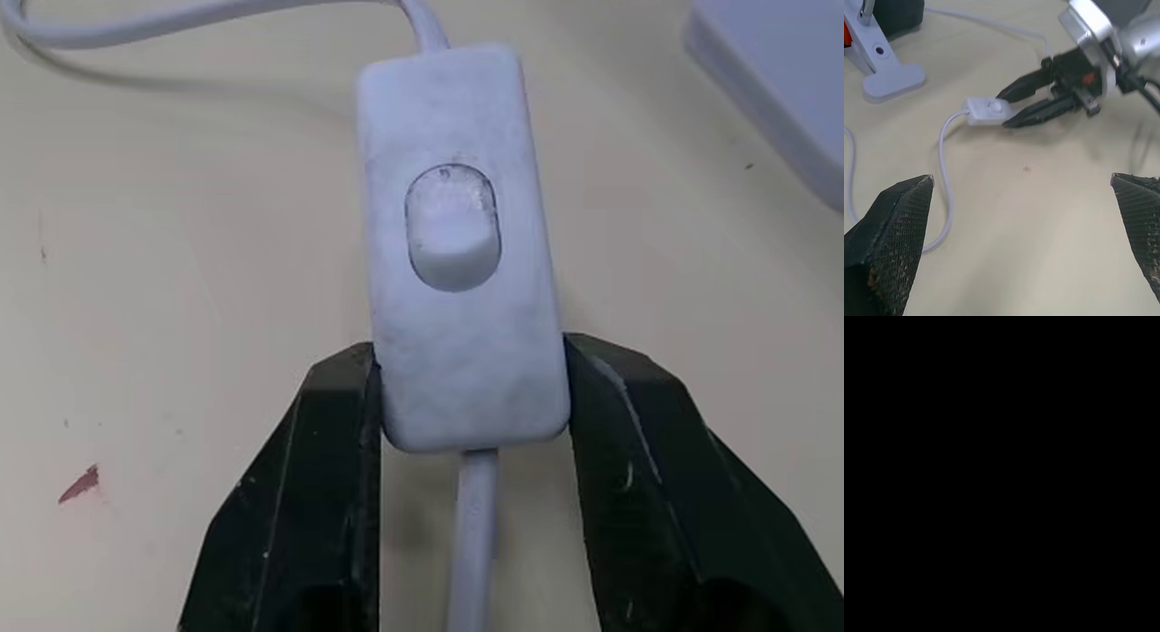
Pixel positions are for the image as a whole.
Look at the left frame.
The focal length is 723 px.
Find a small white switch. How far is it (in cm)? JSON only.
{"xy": [458, 270], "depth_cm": 8.9}
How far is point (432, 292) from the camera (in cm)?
9.1
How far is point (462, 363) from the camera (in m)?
0.089
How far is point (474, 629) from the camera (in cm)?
8.4
